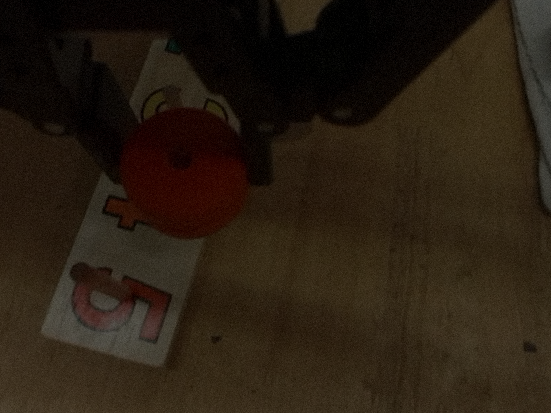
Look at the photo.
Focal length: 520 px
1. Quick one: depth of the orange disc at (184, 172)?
148 millimetres
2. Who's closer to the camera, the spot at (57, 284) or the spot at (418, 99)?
the spot at (57, 284)
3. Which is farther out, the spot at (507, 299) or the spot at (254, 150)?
the spot at (507, 299)
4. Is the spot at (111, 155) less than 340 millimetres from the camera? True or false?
true
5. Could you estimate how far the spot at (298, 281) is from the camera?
237 millimetres
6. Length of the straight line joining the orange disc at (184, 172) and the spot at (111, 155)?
21 millimetres
